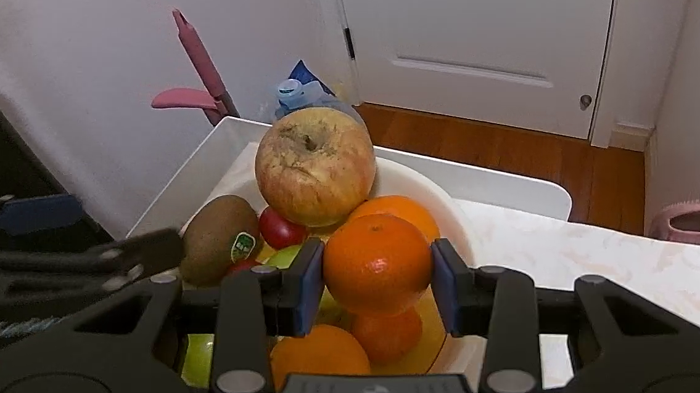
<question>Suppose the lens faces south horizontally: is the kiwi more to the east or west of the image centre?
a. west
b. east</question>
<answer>b</answer>
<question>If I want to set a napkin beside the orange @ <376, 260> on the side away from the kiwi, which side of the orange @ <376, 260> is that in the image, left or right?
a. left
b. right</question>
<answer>b</answer>
